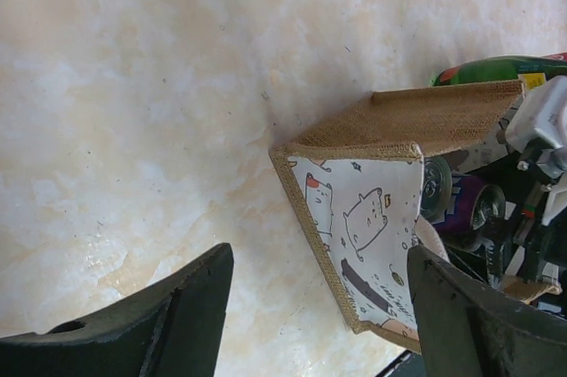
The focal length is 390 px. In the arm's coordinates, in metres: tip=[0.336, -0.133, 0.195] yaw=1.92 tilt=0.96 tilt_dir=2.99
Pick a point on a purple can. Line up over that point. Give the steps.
Purple can: at (476, 199)
Going straight down, the gripper lands at: (190, 217)
Gap right in the picture: about 0.194 m
Gap up in the picture: about 0.011 m
Picture right, in the arm's axes = (cos(yaw), sin(yaw)) = (cos(1.92), sin(1.92)) = (-0.342, 0.940)
Picture up, in the arm's axes = (-sin(yaw), cos(yaw)) = (-0.940, -0.342)
Move = gap right * picture right + gap up * picture up = 0.194 * (-0.342, 0.940) + 0.011 * (-0.940, -0.342) = (-0.077, 0.179) m
New position = tip + move = (0.336, -0.133) + (-0.077, 0.179) = (0.259, 0.046) m
Distance to move = sqrt((-0.077)^2 + 0.179^2) = 0.195 m
Lined up already (within 0.02 m)? 0.195 >= 0.02, so no
